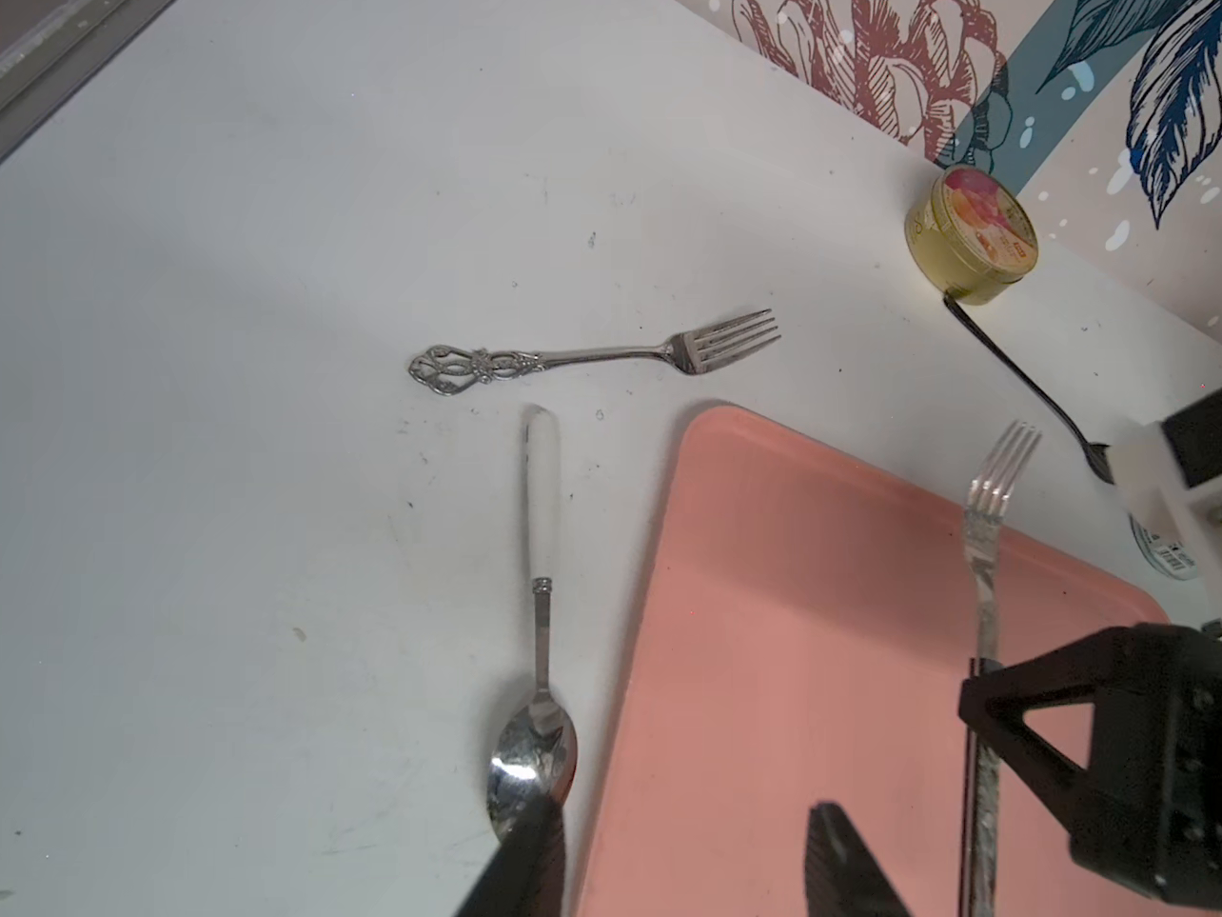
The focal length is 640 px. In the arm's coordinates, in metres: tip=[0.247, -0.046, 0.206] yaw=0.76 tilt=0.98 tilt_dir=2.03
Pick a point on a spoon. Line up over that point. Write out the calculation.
Spoon: at (534, 754)
Where the gripper would land: (495, 800)
Offset right in the picture ≈ 0.014 m
Offset up in the picture ≈ 0.017 m
Picture right, in the arm's axes = (cos(yaw), sin(yaw)) = (cos(0.76), sin(0.76)) = (0.725, 0.689)
Picture up, in the arm's axes = (-sin(yaw), cos(yaw)) = (-0.689, 0.725)
Move = offset right × picture right + offset up × picture up = 0.014 × (0.725, 0.689) + 0.017 × (-0.689, 0.725) = (-0.002, 0.022) m
New position = tip + move = (0.247, -0.046) + (-0.002, 0.022) = (0.245, -0.024) m
Distance to move = √((-0.002)² + 0.022²) = 0.022 m
Lined up to begin with (within 0.02 m)? 0.022 ≥ 0.02, so no
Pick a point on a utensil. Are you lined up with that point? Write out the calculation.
Utensil: at (724, 342)
Where the gripper would land: (495, 800)
Offset right in the picture ≈ 0.107 m
Offset up in the picture ≈ 0.238 m
Picture right, in the arm's axes = (cos(yaw), sin(yaw)) = (cos(0.76), sin(0.76)) = (0.725, 0.689)
Picture up, in the arm's axes = (-sin(yaw), cos(yaw)) = (-0.689, 0.725)
Move = offset right × picture right + offset up × picture up = 0.107 × (0.725, 0.689) + 0.238 × (-0.689, 0.725) = (-0.086, 0.246) m
New position = tip + move = (0.247, -0.046) + (-0.086, 0.246) = (0.161, 0.200) m
Distance to move = √((-0.086)² + 0.246²) = 0.261 m
Lined up (within 0.02 m)? 0.261 ≥ 0.02, so no
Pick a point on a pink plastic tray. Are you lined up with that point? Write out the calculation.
Pink plastic tray: at (807, 627)
Where the gripper would land: (495, 800)
Offset right in the picture ≈ 0.151 m
Offset up in the picture ≈ 0.077 m
Picture right, in the arm's axes = (cos(yaw), sin(yaw)) = (cos(0.76), sin(0.76)) = (0.725, 0.689)
Picture up, in the arm's axes = (-sin(yaw), cos(yaw)) = (-0.689, 0.725)
Move = offset right × picture right + offset up × picture up = 0.151 × (0.725, 0.689) + 0.077 × (-0.689, 0.725) = (0.056, 0.160) m
New position = tip + move = (0.247, -0.046) + (0.056, 0.160) = (0.303, 0.114) m
Distance to move = √(0.056² + 0.160²) = 0.170 m
Lined up (within 0.02 m)? 0.170 ≥ 0.02, so no
